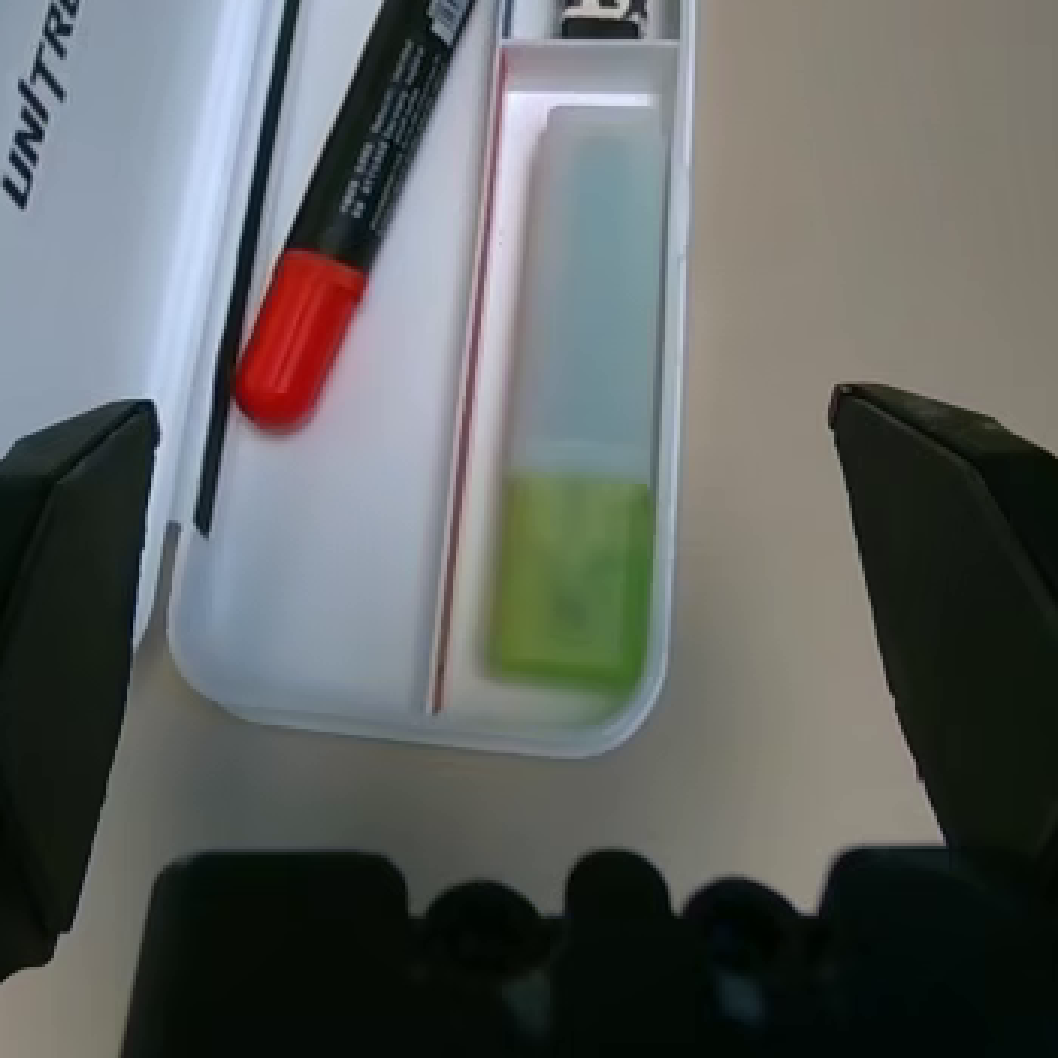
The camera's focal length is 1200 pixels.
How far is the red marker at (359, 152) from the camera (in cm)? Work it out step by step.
Actual size ≈ 1.7 cm
Opposite edges: (328, 140), (407, 171)
Size in the image = √((407 − 328)² + (171 − 140)²) = 85 px
Depth = focal length × actual size ÷ size in the image = 1200 × 1.7 ÷ 85 = 24.0 cm
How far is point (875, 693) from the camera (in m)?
0.201
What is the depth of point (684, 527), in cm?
21.6
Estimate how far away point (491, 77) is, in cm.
25.0
